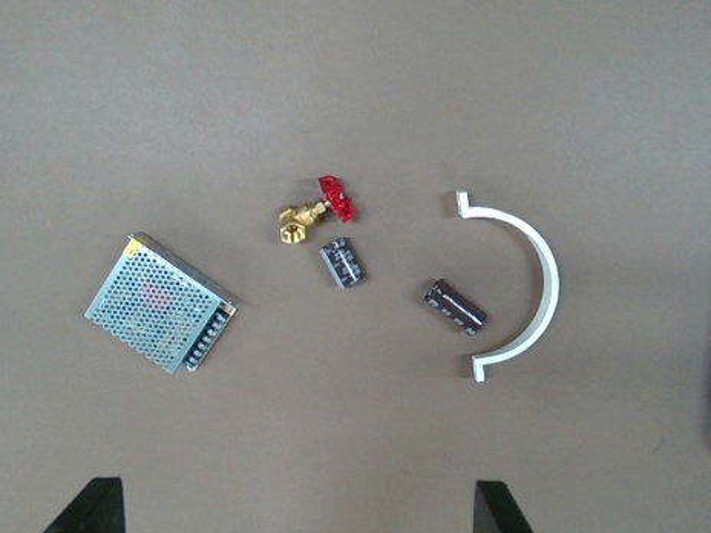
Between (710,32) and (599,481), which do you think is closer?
(710,32)

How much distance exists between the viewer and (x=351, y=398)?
651mm

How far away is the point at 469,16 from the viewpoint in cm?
59.1

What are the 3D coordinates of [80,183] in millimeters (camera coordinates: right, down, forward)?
(-290, -88, 617)

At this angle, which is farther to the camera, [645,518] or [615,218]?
[645,518]

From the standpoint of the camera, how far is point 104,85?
60.2cm

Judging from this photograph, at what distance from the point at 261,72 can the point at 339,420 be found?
37.8 centimetres

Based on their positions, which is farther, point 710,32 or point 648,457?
point 648,457

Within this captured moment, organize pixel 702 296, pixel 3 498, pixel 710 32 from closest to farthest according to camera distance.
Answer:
pixel 710 32
pixel 702 296
pixel 3 498

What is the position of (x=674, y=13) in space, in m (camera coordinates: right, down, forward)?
(0.308, -0.245, 0.589)

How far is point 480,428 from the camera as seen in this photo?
65.4cm

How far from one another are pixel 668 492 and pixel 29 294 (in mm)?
743

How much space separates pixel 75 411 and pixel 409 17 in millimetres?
555

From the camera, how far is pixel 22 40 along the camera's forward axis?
59.5 centimetres

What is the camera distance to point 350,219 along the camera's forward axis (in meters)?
0.587

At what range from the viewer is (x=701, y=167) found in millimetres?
611

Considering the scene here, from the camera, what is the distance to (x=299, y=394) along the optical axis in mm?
650

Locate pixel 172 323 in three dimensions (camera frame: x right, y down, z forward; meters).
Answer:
(-0.189, 0.059, 0.603)

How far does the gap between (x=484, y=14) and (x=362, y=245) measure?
25.6 centimetres

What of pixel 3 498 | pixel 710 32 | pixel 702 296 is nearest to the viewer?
pixel 710 32

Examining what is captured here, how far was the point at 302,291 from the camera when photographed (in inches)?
24.93

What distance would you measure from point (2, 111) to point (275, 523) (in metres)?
0.539

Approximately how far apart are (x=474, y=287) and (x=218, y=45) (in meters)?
0.359
